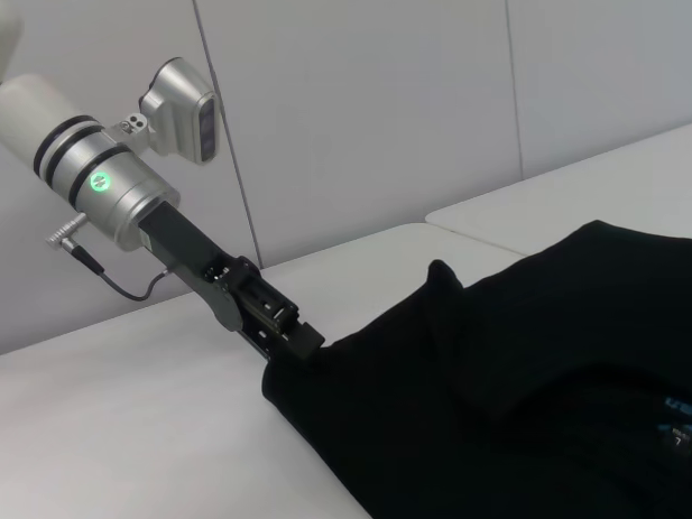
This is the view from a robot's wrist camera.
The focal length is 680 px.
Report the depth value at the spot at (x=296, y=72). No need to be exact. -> 789 millimeters
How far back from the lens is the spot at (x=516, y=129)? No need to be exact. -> 932 millimeters
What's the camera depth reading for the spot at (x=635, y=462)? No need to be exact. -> 361 millimeters
